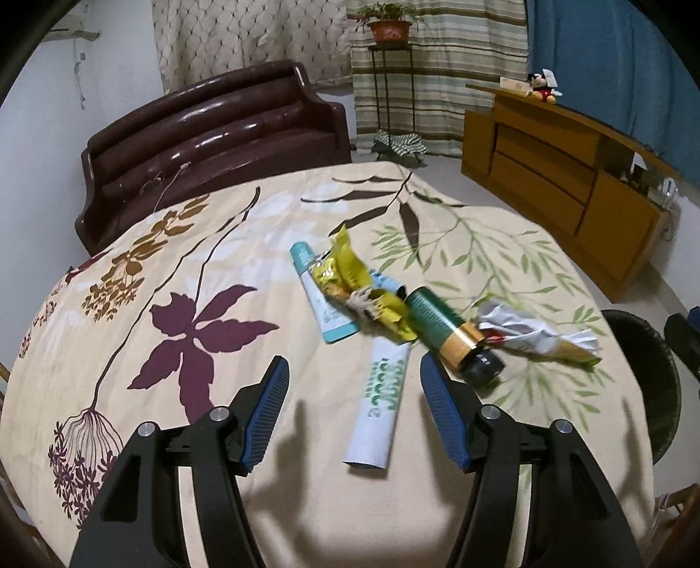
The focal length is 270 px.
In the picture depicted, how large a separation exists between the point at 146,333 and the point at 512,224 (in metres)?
0.36

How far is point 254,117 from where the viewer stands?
1.61 meters

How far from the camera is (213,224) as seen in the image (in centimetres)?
31.2

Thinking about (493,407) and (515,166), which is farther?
(515,166)

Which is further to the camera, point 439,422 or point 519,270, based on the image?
point 519,270

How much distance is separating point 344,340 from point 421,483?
3.77 inches

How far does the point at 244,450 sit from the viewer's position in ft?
0.21

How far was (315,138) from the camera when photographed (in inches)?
59.41

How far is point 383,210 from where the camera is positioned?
0.28 metres

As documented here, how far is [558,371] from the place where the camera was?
12.7 cm

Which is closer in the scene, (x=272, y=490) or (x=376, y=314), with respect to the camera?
(x=272, y=490)

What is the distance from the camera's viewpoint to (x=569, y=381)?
0.12 meters

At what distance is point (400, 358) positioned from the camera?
0.14 meters

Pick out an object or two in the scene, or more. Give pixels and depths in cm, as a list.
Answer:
- crumpled white wrapper [534, 334]: 13.0 cm
- cloth-covered table [219, 271]: 22.1 cm
- white tube [379, 406]: 12.0 cm
- yellow wrapper [355, 280]: 16.6 cm
- green bottle [451, 337]: 13.8 cm
- teal tube [322, 299]: 18.0 cm

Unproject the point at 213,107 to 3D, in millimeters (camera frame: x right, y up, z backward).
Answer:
(-1036, 1370, -1414)

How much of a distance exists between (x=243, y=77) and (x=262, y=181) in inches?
74.32

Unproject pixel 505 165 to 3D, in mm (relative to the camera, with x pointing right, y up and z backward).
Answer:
(870, 741, -1238)

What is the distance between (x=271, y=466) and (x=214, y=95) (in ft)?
7.45
